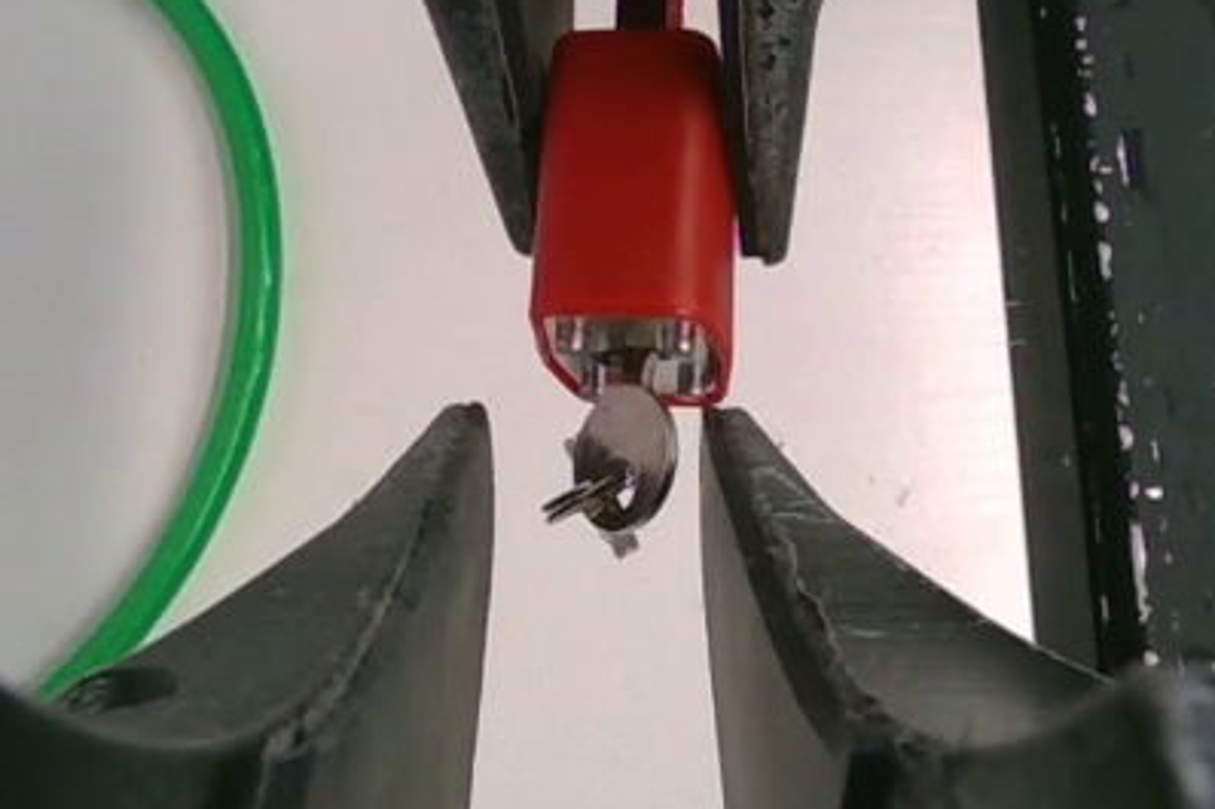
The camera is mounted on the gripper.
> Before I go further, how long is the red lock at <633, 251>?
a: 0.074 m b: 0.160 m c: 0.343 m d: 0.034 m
d: 0.034 m
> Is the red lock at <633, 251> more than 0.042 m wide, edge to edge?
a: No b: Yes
a: No
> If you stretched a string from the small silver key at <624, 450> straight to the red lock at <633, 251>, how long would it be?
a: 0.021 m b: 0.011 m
a: 0.021 m
